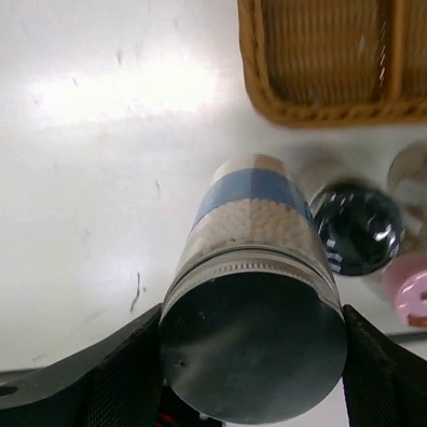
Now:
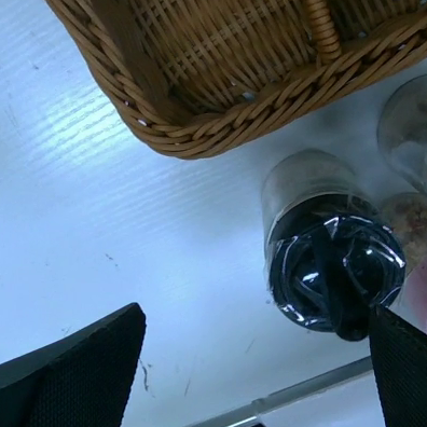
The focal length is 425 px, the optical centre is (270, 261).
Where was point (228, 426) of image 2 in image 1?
hidden
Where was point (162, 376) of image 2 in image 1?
[149, 303]
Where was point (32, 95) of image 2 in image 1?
[162, 40]
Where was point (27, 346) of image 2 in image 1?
[46, 235]
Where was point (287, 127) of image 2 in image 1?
[332, 139]
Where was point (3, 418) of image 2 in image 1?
on the gripper
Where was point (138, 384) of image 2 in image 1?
[126, 303]
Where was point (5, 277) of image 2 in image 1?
[62, 168]
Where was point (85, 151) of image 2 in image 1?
[181, 96]
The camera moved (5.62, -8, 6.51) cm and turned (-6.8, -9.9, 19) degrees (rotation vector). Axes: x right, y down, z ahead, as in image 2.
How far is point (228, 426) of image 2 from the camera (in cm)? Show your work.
Same point in image 1: hidden, so can't triangulate
Depth ~ 37.3 cm
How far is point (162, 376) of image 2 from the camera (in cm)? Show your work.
Same point in image 1: (149, 303)
Lens distortion: small
Without the rotation = (149, 303) rotated by (6.8, 9.9, -19) degrees = (236, 277)
Disparity in y = 277 - 376 = -99 px
Pixels from centre = 277 - 261 = 16 px
Depth = (focal length * move down - pixels from centre * move ahead) / disparity = (425 * (-8) - 16 * 6.51) / (-99) = (-3400 - 104.16) / (-99) = -3504.16 / (-99) = 35.4 cm
